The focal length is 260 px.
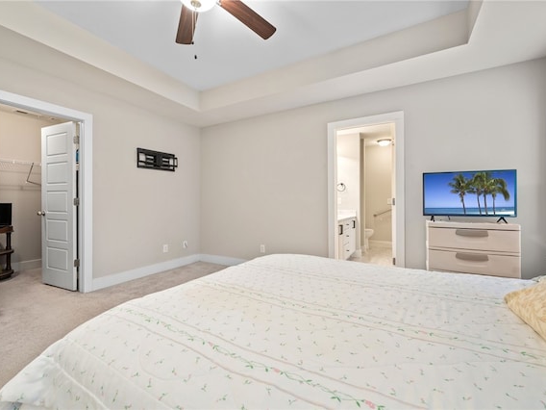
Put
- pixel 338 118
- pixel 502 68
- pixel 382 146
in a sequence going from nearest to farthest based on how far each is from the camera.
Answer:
pixel 502 68 < pixel 338 118 < pixel 382 146

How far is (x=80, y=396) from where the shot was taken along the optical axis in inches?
31.7

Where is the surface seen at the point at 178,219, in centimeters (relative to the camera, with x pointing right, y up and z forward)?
(-162, -25, 442)

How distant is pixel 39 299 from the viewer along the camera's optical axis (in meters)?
2.88

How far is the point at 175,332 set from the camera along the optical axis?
3.16 ft

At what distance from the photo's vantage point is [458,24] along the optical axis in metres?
2.38

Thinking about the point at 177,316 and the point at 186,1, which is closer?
the point at 177,316

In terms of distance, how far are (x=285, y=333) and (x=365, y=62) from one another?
9.18ft

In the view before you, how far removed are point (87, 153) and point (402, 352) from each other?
372 cm

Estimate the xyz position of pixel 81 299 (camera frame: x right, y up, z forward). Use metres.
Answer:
(-2.17, -1.07, 2.89)

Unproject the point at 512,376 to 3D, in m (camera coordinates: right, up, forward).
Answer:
(0.65, -0.46, 0.74)

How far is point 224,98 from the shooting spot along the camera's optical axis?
12.1 ft

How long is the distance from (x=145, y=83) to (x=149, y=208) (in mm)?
1757

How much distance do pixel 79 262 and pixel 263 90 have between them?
315cm

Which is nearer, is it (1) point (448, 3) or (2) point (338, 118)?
(1) point (448, 3)

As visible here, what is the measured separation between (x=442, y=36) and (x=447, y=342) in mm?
2682

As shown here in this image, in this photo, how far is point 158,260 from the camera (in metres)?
4.05

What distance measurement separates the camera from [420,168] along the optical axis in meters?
3.08

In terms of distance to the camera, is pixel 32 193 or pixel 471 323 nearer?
pixel 471 323

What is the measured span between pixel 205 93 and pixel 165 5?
170cm

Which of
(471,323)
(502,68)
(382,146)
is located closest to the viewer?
(471,323)

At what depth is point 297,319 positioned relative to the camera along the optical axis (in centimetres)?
110

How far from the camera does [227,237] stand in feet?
14.9
